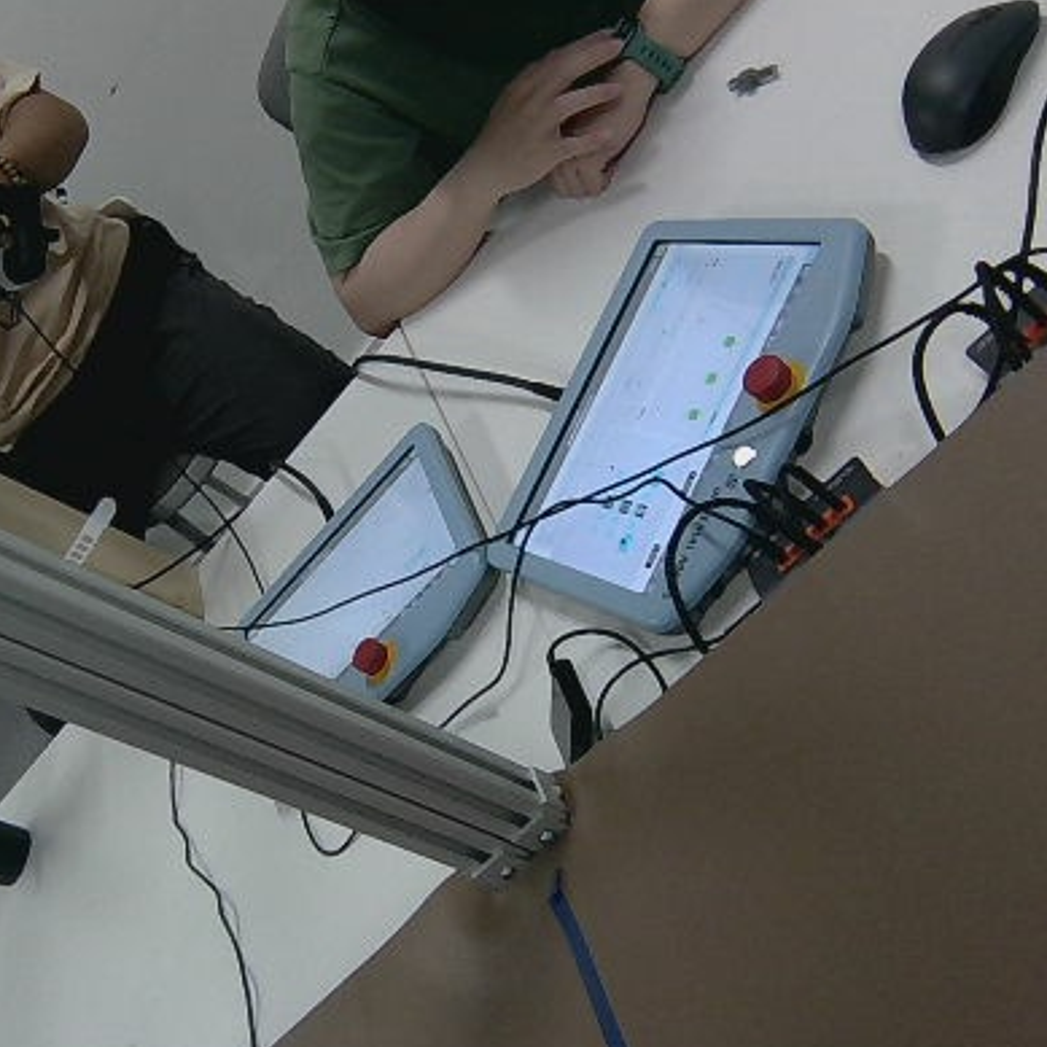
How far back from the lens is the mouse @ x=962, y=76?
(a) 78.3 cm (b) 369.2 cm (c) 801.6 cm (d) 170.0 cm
(a)
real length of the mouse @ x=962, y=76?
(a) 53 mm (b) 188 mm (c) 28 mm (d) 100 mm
(d)
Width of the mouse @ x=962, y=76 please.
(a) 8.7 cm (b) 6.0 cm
(b)
